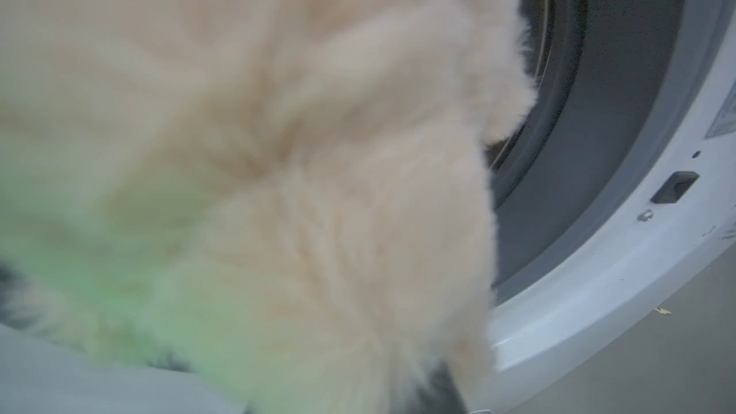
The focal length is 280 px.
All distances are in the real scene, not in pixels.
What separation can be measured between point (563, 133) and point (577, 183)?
32 mm

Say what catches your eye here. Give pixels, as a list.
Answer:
- fur (258, 201)

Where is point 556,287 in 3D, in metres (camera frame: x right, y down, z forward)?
(0.143, 0.065, 0.203)

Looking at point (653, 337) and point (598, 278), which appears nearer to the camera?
point (598, 278)

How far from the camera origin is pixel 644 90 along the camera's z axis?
123mm

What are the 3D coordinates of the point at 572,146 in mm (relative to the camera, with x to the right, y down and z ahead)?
(128, -32, 166)

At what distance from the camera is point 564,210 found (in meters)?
0.170

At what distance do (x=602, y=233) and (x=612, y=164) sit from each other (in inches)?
1.94

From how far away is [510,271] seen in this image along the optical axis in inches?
7.62

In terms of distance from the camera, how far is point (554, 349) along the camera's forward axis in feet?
0.756

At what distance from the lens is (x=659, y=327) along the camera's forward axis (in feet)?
2.146

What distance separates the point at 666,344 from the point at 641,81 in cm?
87.0

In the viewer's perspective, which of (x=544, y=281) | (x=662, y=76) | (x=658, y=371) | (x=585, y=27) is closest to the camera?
(x=662, y=76)

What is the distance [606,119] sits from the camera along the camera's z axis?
0.146m

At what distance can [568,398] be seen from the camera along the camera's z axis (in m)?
0.505

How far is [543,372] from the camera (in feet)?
0.890

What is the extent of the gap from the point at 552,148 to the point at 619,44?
0.067 metres

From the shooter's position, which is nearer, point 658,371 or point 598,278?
point 598,278
